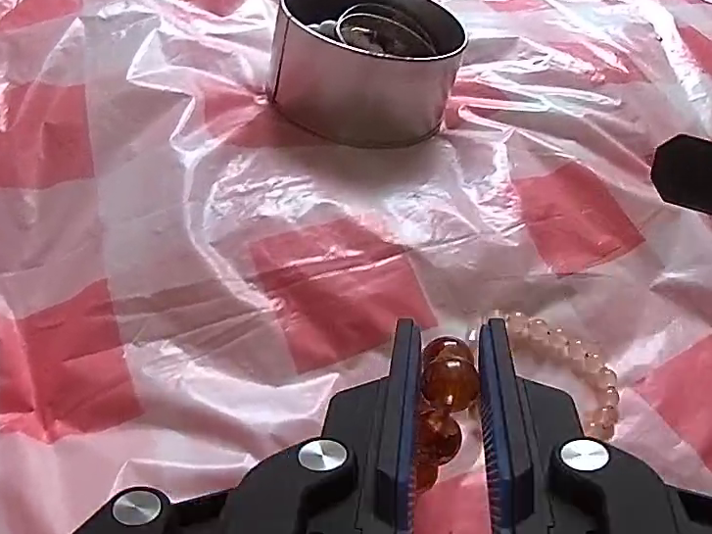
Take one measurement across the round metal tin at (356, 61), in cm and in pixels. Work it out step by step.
Physical size ≈ 9.1 cm
Opposite edges: (272, 42), (454, 84)
Apparent size = √((454 - 272)² + (84 - 42)²) = 187 px
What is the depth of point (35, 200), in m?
0.21
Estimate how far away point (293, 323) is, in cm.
20.6
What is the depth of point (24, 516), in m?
0.12
